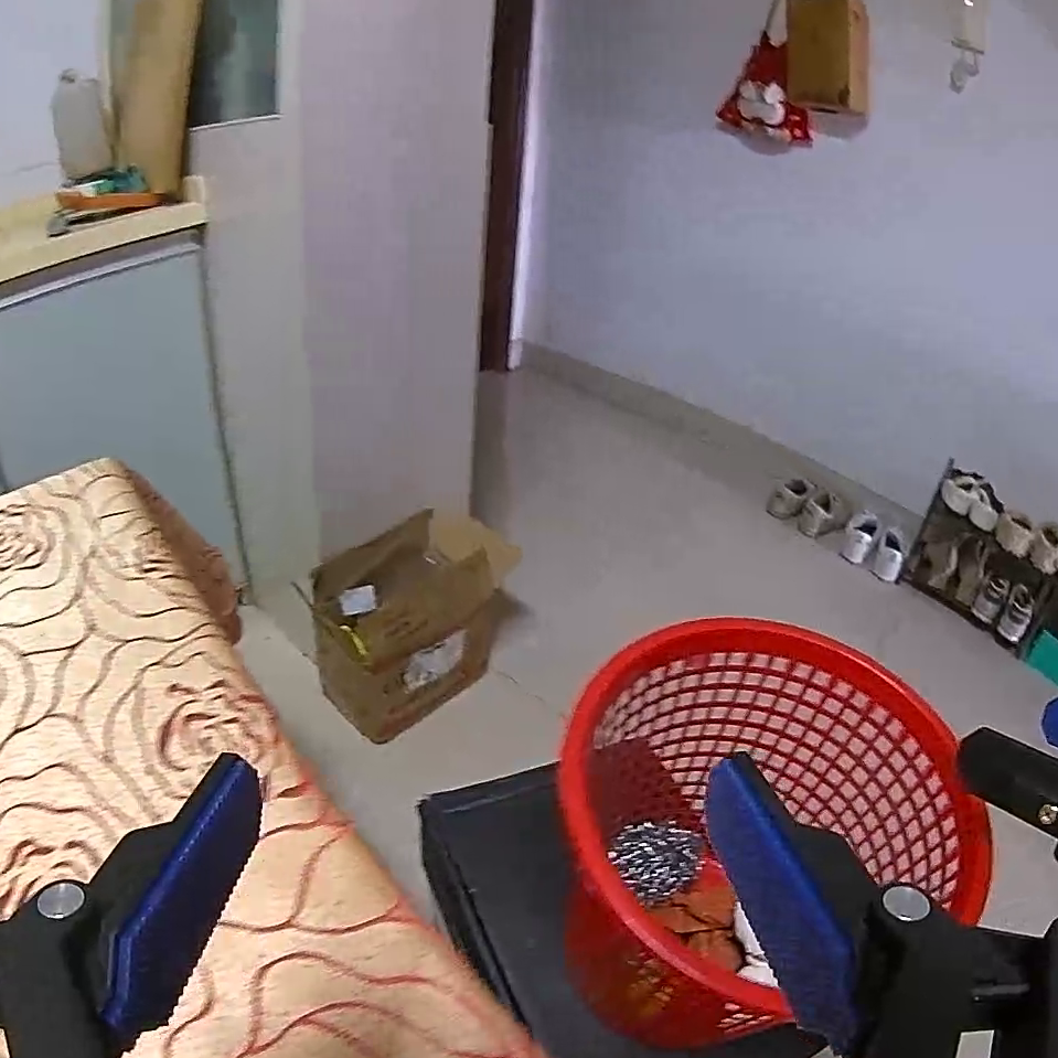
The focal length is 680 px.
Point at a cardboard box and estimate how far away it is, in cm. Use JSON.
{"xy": [389, 665], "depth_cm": 100.1}
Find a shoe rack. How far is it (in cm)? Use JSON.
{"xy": [941, 531], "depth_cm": 137.1}
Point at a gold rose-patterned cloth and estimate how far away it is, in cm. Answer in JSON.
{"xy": [15, 685], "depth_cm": 26.0}
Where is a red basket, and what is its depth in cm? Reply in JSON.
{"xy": [862, 760], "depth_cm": 31.7}
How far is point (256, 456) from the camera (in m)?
1.021
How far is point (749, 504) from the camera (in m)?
1.717
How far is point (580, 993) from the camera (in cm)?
33.9
